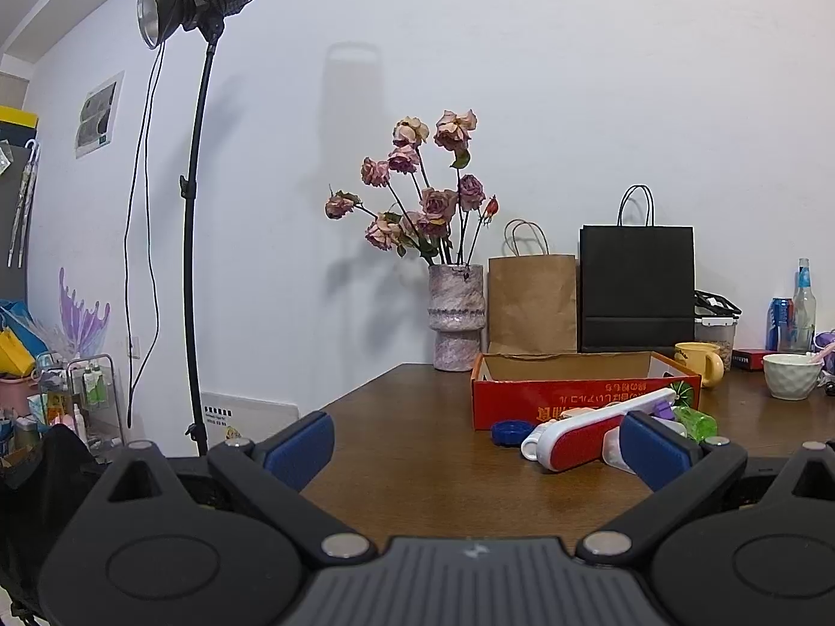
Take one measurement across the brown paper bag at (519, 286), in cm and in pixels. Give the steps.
True span ≈ 20.4 cm
Edges: (489, 287), (576, 285)
Apparent span = √((576 - 489)² + (287 - 285)²) = 87 px
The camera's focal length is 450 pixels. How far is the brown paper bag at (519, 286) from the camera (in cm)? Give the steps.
Depth = focal length × true span / apparent span = 450 × 20.4 / 87 = 105.5 cm
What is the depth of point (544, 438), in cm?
44.6
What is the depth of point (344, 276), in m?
1.166
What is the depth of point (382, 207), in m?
1.133
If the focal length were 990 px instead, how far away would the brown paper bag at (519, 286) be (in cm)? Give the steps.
Depth = focal length × true span / apparent span = 990 × 20.4 / 87 = 232.1 cm
